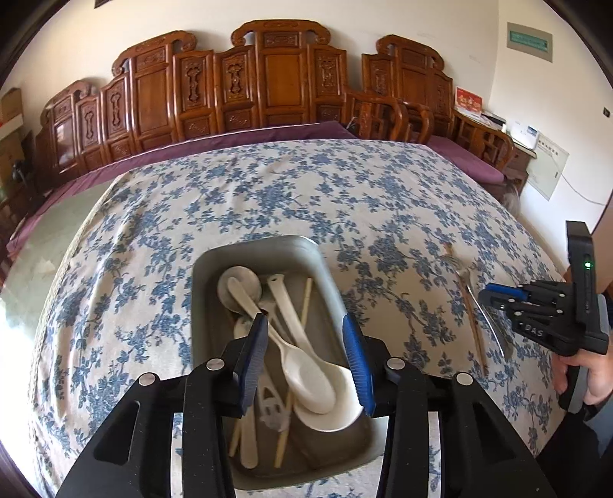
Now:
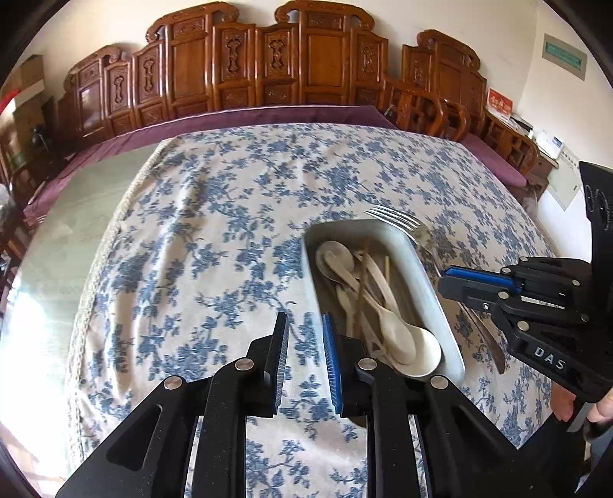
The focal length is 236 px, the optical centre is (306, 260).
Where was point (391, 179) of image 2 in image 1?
[332, 190]
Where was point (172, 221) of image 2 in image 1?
[106, 256]
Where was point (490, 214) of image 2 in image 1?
[457, 213]
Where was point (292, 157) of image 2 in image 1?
[227, 180]
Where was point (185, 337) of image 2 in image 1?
[104, 370]
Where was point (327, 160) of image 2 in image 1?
[262, 179]
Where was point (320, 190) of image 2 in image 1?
[246, 212]
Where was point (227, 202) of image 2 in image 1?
[154, 234]
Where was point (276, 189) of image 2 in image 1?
[203, 216]
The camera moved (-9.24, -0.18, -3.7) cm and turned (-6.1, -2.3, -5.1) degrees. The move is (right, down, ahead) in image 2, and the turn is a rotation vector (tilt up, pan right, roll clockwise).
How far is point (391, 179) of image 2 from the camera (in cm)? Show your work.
Same point in image 1: (332, 190)
Lens distortion: too large to triangulate
Estimated depth ~ 42.2 cm
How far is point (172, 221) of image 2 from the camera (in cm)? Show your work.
Same point in image 1: (106, 256)
Lens distortion: too large to triangulate
Estimated depth ~ 31.7 cm
